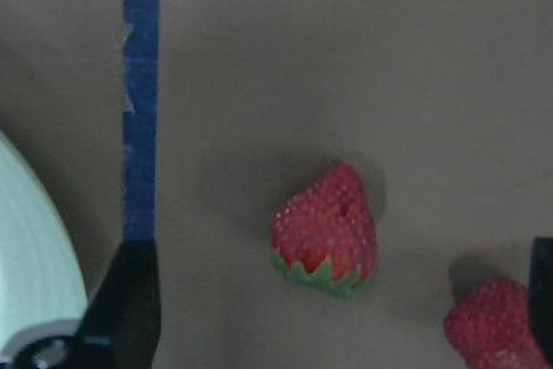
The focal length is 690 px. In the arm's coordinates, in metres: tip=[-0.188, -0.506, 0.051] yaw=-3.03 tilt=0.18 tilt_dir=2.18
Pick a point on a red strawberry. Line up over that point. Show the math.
Red strawberry: at (322, 230)
Where the gripper would land: (323, 178)
Gap right in the image ≈ -0.001 m
Gap up in the image ≈ -0.010 m
Image right, in the arm's axes = (cos(yaw), sin(yaw)) = (cos(-3.03), sin(-3.03)) = (-0.994, -0.111)
Image up, in the arm's axes = (-sin(yaw), cos(yaw)) = (0.111, -0.994)
Move = gap right × image right + gap up × image up = -0.001 × (-0.994, -0.111) + (-0.010) × (0.111, -0.994) = (0.000, 0.010) m
Target = tip + move = (-0.188, -0.506) + (0.000, 0.010) = (-0.188, -0.496) m
Length of the move = √(0.000² + 0.010²) = 0.010 m
Lined up already (within 0.02 m)? 0.010 < 0.02, so yes
